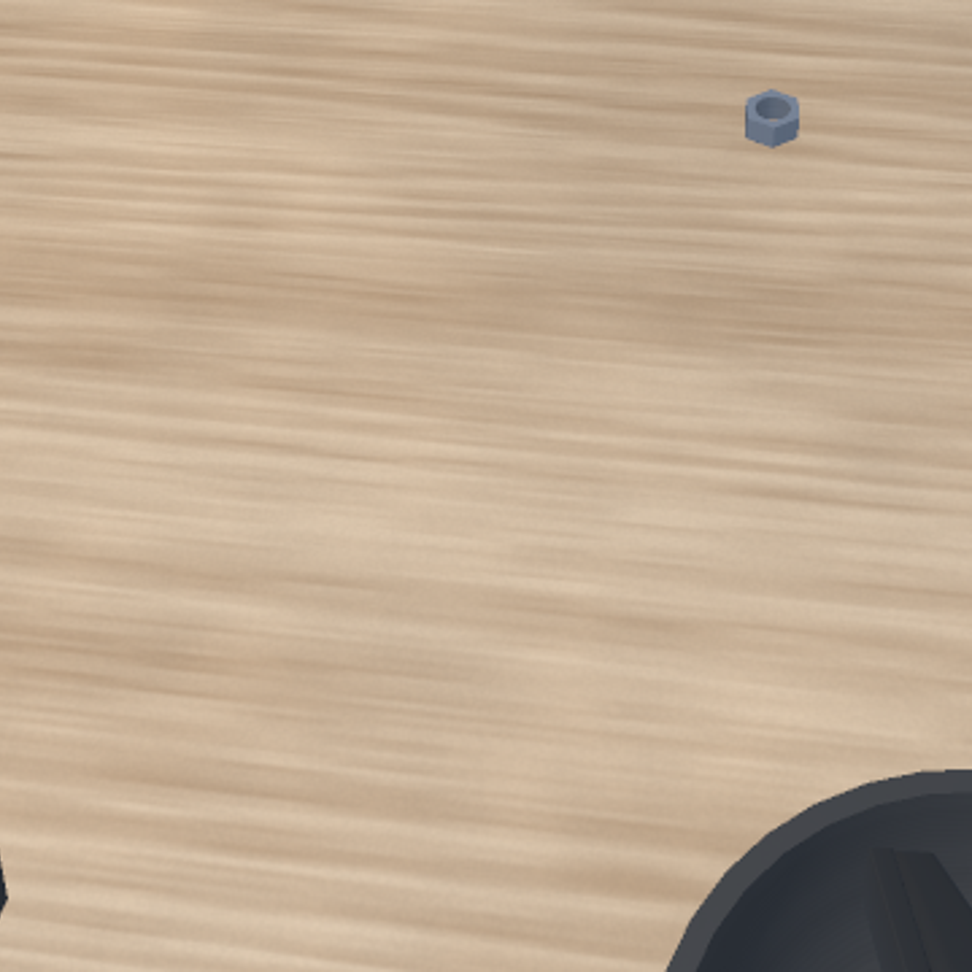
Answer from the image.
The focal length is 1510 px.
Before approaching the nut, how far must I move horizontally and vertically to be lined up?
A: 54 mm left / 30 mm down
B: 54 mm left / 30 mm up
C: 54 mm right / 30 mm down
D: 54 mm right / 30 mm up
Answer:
D
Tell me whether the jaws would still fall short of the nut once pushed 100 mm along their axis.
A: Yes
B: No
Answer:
A
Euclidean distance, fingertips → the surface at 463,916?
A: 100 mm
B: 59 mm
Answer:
B
